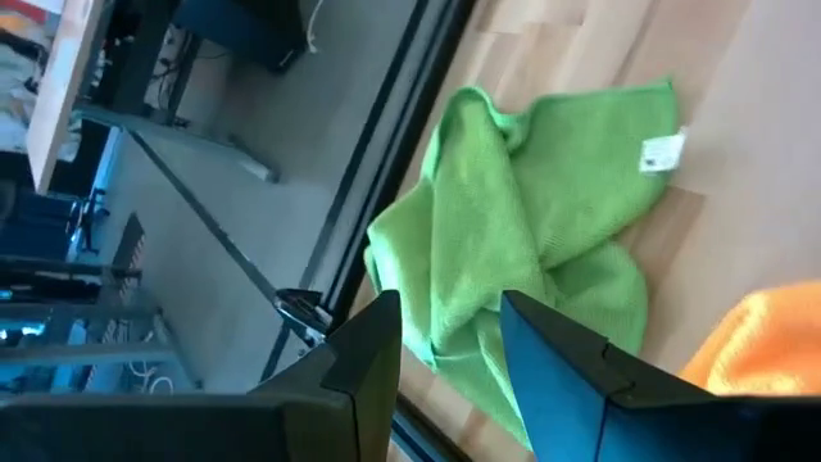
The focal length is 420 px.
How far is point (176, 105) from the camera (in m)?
2.567
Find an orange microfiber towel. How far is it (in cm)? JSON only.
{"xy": [757, 358], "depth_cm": 17.8}
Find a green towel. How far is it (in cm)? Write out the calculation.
Location: (526, 196)
Edge pixels: (370, 226), (637, 269)
Size in pixels = sqrt((637 - 370)^2 + (269 - 226)^2) = 270 px
Real size: about 16.8 cm
Depth = focal length * real size / size in pixels = 420 * 16.8 / 270 = 26.1 cm
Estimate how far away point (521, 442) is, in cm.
24.9
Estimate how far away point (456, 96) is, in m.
0.300
